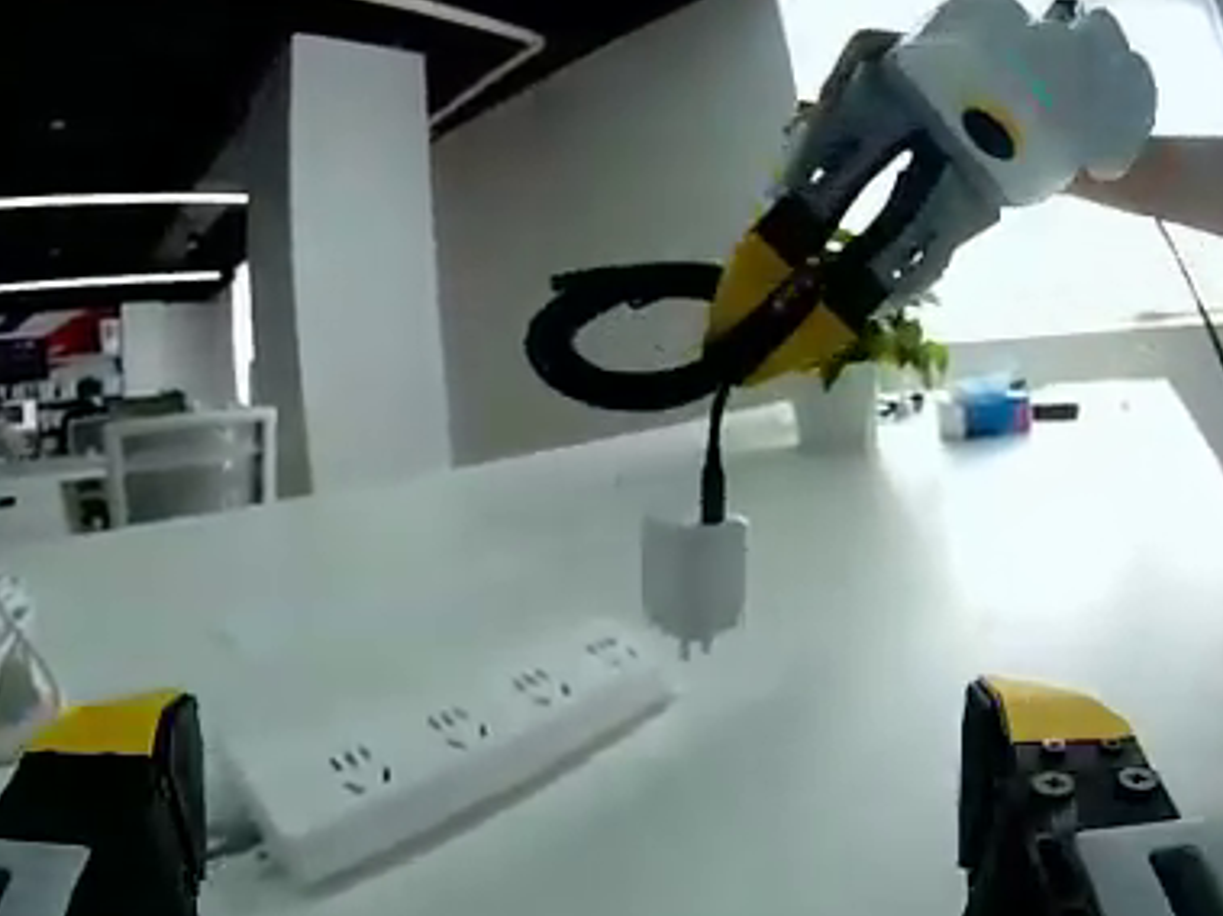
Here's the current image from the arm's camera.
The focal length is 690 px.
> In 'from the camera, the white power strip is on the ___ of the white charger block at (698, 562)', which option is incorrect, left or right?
right
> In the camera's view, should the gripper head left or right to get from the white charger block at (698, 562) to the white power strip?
left
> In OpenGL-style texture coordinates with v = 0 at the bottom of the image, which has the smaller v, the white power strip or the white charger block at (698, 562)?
the white power strip
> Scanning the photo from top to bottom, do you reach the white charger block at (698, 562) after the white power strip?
no
